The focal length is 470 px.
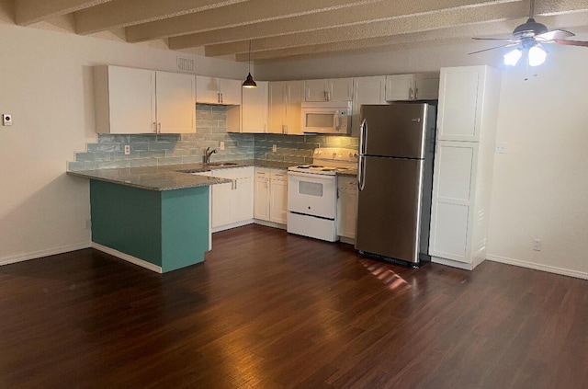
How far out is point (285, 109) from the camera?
670 cm

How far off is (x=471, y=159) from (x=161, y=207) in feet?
10.4

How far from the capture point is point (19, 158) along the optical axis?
4.82 m

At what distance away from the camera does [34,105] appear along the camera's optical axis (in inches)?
191

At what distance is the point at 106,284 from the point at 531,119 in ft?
15.1

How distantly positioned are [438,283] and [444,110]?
1.80m

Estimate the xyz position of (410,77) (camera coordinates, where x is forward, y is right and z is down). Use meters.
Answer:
(5.46, 1.36, -1.37)

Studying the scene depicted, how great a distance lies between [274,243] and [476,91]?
2.94 m

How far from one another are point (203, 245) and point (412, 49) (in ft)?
11.2

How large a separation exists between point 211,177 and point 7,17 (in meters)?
2.57

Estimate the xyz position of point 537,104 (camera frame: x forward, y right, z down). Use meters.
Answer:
(4.85, 2.54, -0.94)

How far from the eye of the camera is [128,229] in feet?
16.3

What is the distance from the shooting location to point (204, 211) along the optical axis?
16.3 feet

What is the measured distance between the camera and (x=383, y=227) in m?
5.23

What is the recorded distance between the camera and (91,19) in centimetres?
480

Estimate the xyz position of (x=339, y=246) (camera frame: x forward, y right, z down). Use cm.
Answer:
(584, 57, 66)

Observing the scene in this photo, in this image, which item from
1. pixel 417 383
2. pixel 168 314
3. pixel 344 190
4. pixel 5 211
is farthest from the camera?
pixel 344 190

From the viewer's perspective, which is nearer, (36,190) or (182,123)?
(36,190)

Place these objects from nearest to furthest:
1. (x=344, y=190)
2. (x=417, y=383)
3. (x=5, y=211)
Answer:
(x=417, y=383) < (x=5, y=211) < (x=344, y=190)

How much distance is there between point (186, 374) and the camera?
285 cm

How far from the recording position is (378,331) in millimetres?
3496

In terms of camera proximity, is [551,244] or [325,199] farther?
[325,199]

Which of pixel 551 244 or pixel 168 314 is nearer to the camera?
pixel 168 314
